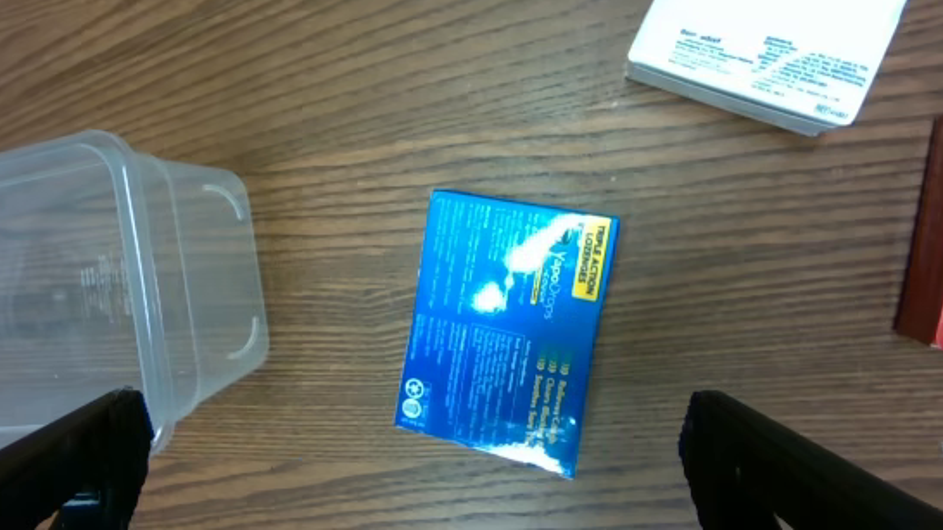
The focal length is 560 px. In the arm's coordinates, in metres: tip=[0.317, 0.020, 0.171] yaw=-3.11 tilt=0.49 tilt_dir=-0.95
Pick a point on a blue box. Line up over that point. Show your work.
Blue box: pixel (513, 256)
Where the gripper would land: (510, 290)
Gap right in the picture ≈ 0.001 m
Gap up in the picture ≈ 0.014 m
Picture right, in the arm's axes = (cos(yaw), sin(yaw)) = (cos(-3.11), sin(-3.11)) = (-1.000, -0.032)
Picture up, in the arm's axes = (-sin(yaw), cos(yaw)) = (0.032, -1.000)
Move = gap right × picture right + gap up × picture up = 0.001 × (-1.000, -0.032) + 0.014 × (0.032, -1.000) = (-0.001, -0.014) m
Goal = tip + move = (0.317, 0.020) + (-0.001, -0.014) = (0.316, 0.006) m
Distance to move = √((-0.001)² + (-0.014)²) = 0.014 m
Lined up to begin with (within 0.02 m)? 0.014 < 0.02, so yes
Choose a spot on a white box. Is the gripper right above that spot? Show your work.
White box: pixel (771, 19)
Where the gripper would land: (510, 290)
Gap right in the picture ≈ 0.094 m
Gap up in the picture ≈ 0.104 m
Picture right, in the arm's axes = (cos(yaw), sin(yaw)) = (cos(-3.11), sin(-3.11)) = (-1.000, -0.032)
Picture up, in the arm's axes = (-sin(yaw), cos(yaw)) = (0.032, -1.000)
Move = gap right × picture right + gap up × picture up = 0.094 × (-1.000, -0.032) + 0.104 × (0.032, -1.000) = (-0.091, -0.107) m
Goal = tip + move = (0.317, 0.020) + (-0.091, -0.107) = (0.226, -0.087) m
Distance to move = √((-0.091)² + (-0.107)²) = 0.140 m
Lined up (within 0.02 m)? 0.140 ≥ 0.02, so no
